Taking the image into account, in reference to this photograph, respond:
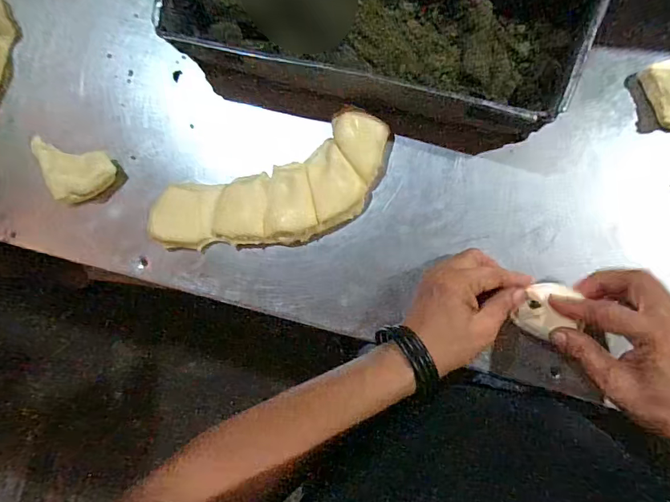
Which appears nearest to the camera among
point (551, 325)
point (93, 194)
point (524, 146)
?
point (551, 325)

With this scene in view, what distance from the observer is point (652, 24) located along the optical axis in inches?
15.05

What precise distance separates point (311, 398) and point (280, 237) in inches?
6.24

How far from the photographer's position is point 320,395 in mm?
330

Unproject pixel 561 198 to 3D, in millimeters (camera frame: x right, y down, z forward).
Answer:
(206, -48, 407)

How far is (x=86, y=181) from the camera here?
45.2 cm

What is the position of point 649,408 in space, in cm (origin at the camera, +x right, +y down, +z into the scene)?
(21.0, 10.6, 29.6)

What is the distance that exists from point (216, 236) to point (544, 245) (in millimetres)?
306

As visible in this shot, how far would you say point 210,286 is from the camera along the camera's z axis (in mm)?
448

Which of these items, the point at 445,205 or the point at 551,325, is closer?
the point at 551,325

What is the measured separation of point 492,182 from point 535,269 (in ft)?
0.289

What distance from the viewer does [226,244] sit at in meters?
0.446

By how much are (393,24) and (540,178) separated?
0.193m

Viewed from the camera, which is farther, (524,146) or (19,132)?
(19,132)

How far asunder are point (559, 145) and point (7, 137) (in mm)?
541

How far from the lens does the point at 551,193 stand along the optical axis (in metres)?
0.408

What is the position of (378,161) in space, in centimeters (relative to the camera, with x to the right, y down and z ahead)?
(4.1, -8.3, 42.3)

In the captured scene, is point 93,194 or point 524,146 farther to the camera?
point 93,194

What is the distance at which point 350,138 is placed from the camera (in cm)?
41.5

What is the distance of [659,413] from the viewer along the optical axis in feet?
0.956

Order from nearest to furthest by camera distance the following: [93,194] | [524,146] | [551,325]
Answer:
[551,325] → [524,146] → [93,194]

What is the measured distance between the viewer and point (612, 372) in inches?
12.39

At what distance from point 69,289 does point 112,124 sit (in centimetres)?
17.0
